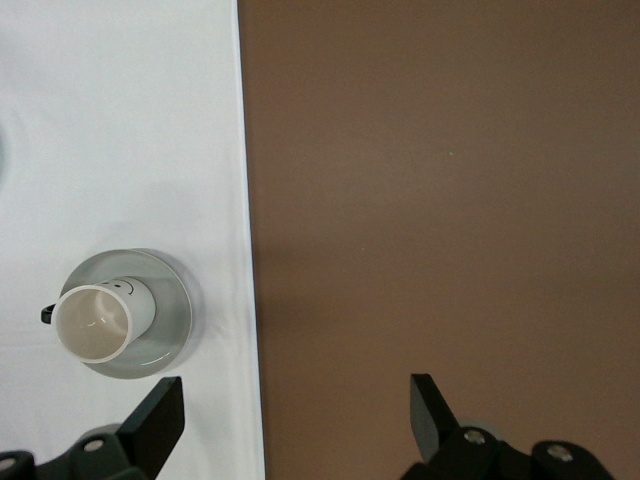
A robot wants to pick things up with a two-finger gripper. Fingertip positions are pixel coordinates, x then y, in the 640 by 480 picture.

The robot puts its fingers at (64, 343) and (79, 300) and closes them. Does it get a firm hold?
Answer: No

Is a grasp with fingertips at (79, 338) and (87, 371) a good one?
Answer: No

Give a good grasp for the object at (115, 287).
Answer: [[112, 332], [120, 366]]

